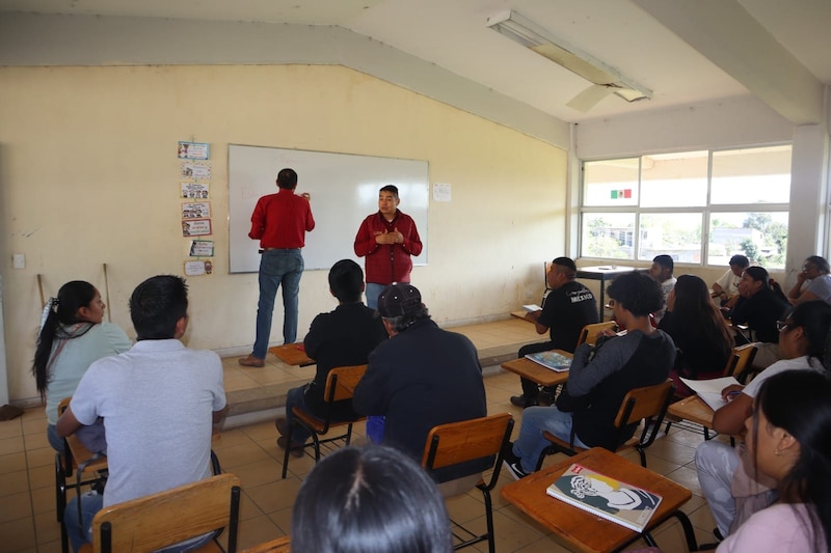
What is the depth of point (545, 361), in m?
3.178
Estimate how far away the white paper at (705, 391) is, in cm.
251.0
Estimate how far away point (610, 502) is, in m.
1.588
